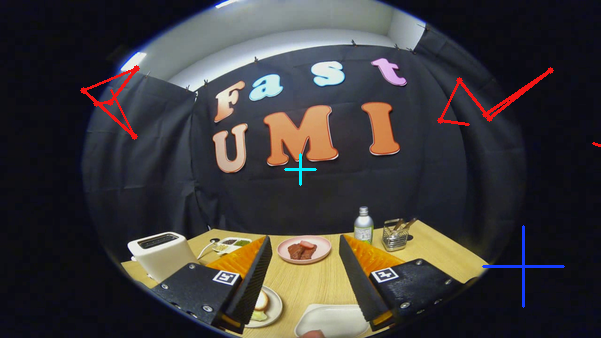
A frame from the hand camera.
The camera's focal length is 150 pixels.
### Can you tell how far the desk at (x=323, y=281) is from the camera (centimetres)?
31.4 centimetres or so.

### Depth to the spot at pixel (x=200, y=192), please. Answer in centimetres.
The camera is 95.3 centimetres from the spot at pixel (x=200, y=192).

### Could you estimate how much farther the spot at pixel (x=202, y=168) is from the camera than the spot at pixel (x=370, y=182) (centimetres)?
27.8 centimetres.

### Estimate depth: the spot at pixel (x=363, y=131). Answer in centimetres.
I'd estimate 68.4 centimetres.

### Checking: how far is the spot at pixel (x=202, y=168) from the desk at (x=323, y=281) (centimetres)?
Around 109.7 centimetres, point to point.

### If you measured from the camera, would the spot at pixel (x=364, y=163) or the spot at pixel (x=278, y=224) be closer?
It looks like the spot at pixel (x=364, y=163) is nearer.

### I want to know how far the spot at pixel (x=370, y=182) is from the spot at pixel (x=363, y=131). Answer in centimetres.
About 28.7 centimetres apart.

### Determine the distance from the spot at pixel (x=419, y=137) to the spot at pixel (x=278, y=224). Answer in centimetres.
approx 92.1 centimetres

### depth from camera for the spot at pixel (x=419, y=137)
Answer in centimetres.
Estimated at 61.7 centimetres.

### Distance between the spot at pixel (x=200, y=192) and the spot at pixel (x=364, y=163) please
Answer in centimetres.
Looks like 110.7 centimetres.

